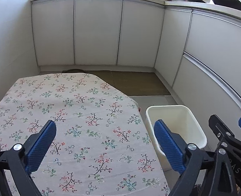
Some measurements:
Could you estimate how far the cloth seen at x=76, y=109 is from the camera?
approximately 0.418 meters
how far apart the cloth seen at x=76, y=109 and point x=200, y=20
approximately 0.841 meters
I'd like to know which is nearer the camera: point x=192, y=54 or point x=181, y=143.
point x=181, y=143
How far does point x=192, y=54 sit from point x=181, y=143?
approximately 0.804 meters
Would you say point x=194, y=18 sits under 0.37 meters away from the camera?
no
